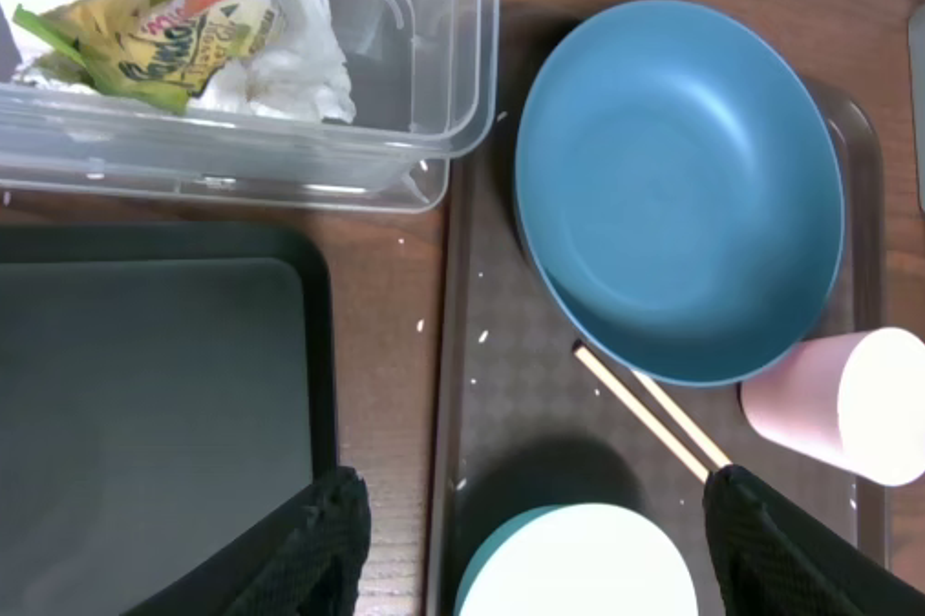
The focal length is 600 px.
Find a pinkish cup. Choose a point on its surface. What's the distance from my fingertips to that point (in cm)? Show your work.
Where the fingertips would meet: pixel (527, 498), depth: about 9.5 cm
Pinkish cup: pixel (847, 403), depth: about 28.5 cm
Ahead = object depth - fingertip depth = 28.5 - 9.5 = 19.0 cm
Right of the fingertips: about 15.2 cm
Down from the fingertips: about 2.2 cm
Total distance = sqrt(ahead^2 + right^2 + down^2) = sqrt(19.0^2 + 15.2^2 + 2.2^2) = 24.4 cm
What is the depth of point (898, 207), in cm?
43.5
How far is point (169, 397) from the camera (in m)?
0.254
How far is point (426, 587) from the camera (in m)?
0.287
